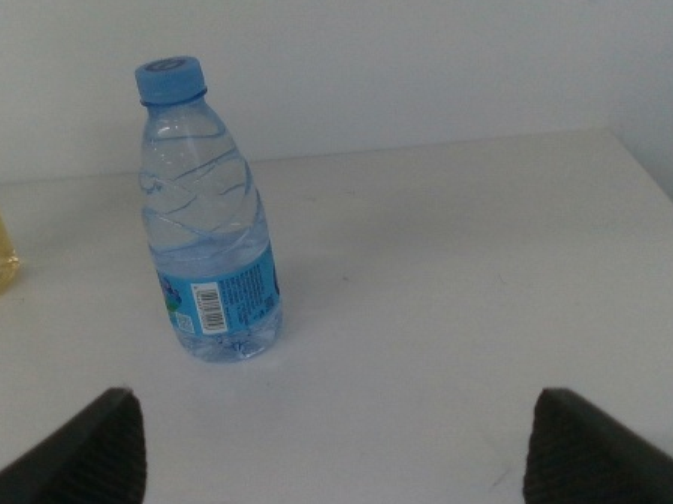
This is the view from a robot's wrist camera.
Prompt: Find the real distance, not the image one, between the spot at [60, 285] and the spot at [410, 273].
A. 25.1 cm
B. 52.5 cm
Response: A

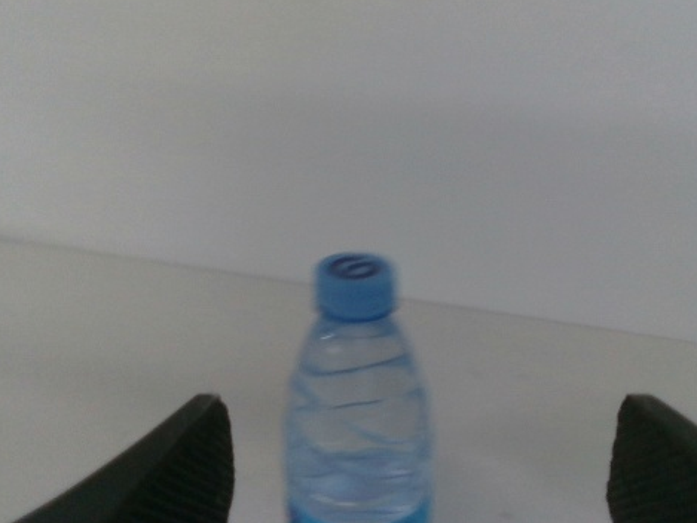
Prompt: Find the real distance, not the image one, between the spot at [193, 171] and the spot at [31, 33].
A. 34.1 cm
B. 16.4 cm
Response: B

